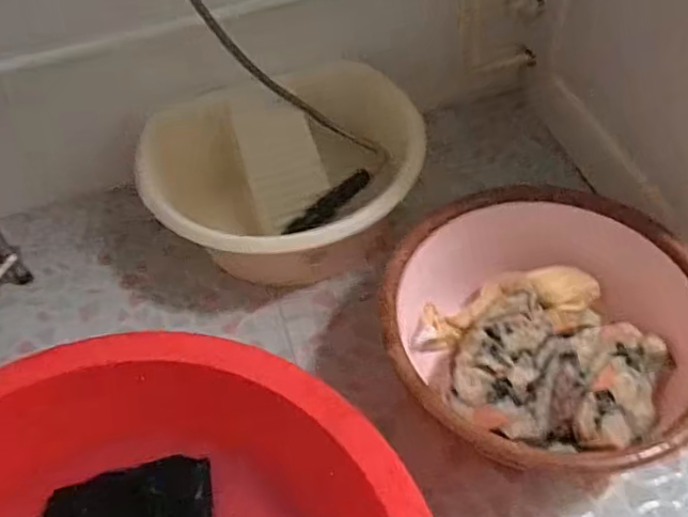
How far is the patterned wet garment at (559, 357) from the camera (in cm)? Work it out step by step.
Opposite edges: (414, 348), (667, 348)
Physical size: about 33.4 cm
Apparent size = 667 - 414 = 253 px
Focal length: about 640 px
Distance = focal length * physical size / apparent size = 640 * 33.4 / 253 = 84.5 cm
